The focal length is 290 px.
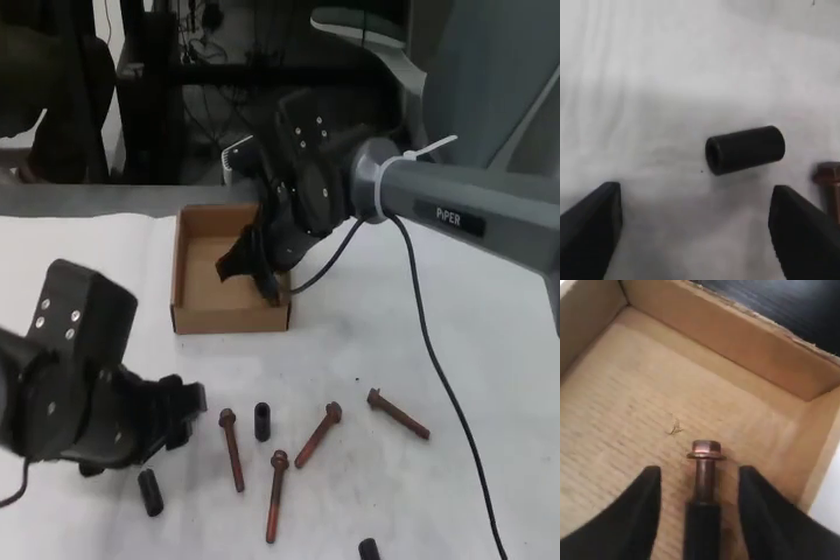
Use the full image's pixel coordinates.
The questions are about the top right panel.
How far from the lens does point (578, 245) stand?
0.081 meters

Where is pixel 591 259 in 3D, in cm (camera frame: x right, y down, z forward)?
(-3.4, 3.7, 9.2)

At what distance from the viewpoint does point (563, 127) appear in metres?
0.110

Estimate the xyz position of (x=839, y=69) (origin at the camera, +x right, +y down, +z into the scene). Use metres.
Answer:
(0.075, -0.038, 0.156)

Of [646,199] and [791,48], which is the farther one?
[791,48]

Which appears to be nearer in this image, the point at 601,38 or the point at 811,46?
the point at 601,38

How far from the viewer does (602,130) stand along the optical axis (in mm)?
115

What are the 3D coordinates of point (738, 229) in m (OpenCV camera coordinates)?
(0.018, 0.041, 0.134)

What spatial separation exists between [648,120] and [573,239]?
0.057 metres

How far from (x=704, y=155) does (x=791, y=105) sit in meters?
0.053

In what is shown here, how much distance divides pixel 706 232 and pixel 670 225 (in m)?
0.017

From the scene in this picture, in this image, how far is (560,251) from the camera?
0.070 metres

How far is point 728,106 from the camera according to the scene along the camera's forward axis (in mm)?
134

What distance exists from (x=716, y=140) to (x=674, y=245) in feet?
0.157

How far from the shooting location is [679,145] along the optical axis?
0.412ft

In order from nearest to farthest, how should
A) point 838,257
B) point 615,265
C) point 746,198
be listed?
point 838,257
point 615,265
point 746,198

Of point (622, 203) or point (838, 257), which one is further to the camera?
point (622, 203)

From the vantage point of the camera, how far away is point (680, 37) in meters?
0.127

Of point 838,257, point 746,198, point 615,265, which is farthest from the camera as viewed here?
point 746,198

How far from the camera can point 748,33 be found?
13.9cm

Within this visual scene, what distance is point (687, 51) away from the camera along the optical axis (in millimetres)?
128

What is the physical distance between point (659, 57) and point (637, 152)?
4.2 centimetres

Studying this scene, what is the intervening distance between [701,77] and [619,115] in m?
0.041
